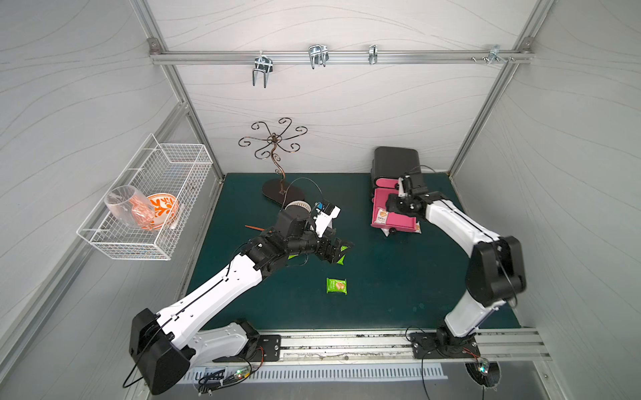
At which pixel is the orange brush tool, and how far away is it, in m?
(265, 230), 0.577 m
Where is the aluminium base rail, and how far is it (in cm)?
(347, 351), 75.3 cm
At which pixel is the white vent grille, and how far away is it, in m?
(435, 370), 0.720 m
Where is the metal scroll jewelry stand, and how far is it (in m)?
(281, 190), 1.140 m
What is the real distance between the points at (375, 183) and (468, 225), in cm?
50.3
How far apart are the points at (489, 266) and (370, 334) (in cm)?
47.4
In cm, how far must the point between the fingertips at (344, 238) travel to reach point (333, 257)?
10.2
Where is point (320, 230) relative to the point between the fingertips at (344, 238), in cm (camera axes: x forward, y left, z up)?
-7.6, 6.7, 3.6
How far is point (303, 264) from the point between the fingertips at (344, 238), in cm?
13.9
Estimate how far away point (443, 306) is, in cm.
83.3
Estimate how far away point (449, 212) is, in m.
0.602
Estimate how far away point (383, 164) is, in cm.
106.9
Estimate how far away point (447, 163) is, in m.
1.245
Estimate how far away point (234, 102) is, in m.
0.986
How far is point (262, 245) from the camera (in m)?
0.534
